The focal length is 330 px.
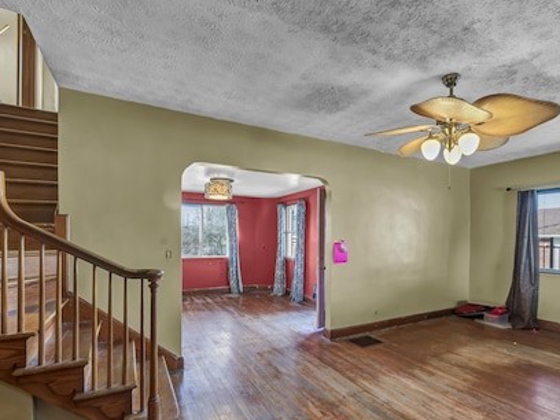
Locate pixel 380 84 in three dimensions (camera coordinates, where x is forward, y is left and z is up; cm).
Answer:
(270, -82, 99)

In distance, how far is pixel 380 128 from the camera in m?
3.74

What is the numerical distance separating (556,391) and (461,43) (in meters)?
2.91

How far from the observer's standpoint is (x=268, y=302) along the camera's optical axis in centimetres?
662

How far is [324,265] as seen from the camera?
4359 millimetres

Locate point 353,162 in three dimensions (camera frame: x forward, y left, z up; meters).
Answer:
(4.50, -1.02, 0.62)

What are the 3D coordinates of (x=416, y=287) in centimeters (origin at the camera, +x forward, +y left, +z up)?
(492, -215, -122)

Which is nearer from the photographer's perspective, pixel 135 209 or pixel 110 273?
pixel 110 273

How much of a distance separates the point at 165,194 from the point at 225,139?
86cm

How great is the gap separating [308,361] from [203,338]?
5.14 feet

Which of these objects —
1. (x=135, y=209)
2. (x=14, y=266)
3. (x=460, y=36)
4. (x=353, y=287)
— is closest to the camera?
(x=460, y=36)

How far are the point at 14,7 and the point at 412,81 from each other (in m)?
2.56

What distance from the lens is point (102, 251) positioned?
3061 millimetres

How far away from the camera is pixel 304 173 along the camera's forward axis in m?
4.11

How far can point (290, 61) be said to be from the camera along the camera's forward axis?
95.7 inches

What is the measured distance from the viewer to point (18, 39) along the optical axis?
4.72 metres

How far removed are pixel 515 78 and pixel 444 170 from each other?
3.00 m

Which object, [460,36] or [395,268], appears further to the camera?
[395,268]

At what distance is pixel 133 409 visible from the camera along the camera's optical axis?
2.15 meters

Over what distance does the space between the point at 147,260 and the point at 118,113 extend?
136cm

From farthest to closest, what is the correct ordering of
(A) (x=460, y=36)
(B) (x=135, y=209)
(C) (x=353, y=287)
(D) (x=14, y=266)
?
1. (C) (x=353, y=287)
2. (B) (x=135, y=209)
3. (D) (x=14, y=266)
4. (A) (x=460, y=36)

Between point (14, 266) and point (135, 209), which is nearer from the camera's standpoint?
point (14, 266)

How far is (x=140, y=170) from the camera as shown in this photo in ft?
10.7
